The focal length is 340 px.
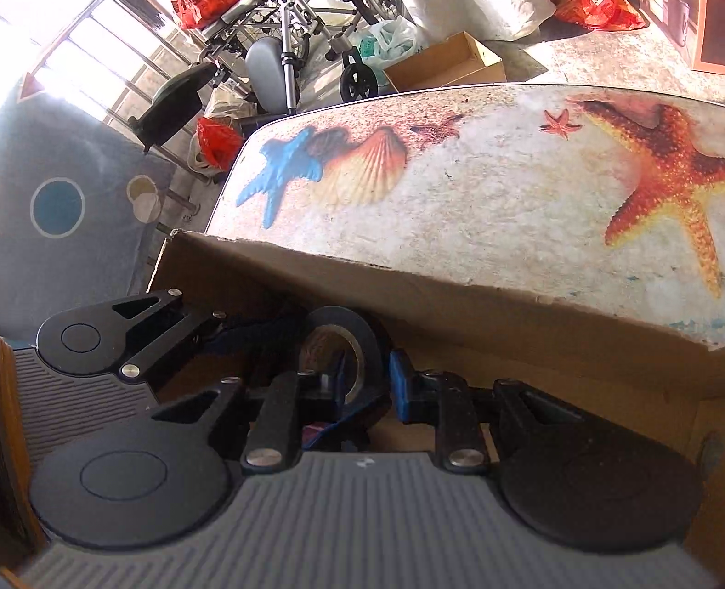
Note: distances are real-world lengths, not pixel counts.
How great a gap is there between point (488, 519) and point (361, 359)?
108mm

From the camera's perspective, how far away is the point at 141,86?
106.3cm

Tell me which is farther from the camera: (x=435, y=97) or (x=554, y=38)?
(x=554, y=38)

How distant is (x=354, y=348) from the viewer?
0.498ft

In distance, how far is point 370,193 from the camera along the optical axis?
27.9 cm

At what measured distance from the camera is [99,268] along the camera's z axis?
997mm

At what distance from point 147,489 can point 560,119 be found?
0.313 m

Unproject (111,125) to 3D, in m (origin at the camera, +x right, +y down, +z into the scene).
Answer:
(-1.012, -0.655, 0.973)

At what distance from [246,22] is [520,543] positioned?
150.1cm

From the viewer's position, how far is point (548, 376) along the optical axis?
0.173 m

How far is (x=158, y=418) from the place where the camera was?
0.218 feet

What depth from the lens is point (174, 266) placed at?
18.7 cm

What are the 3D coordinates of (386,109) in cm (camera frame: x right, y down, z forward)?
(2.4, -18.3, 30.6)

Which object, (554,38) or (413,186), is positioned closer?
(413,186)

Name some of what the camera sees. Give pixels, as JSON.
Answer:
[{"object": "box wall", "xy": [452, 312]}]

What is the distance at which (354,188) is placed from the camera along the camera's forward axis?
290 mm

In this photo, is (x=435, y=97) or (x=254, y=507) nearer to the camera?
(x=254, y=507)

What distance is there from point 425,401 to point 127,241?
4.529ft
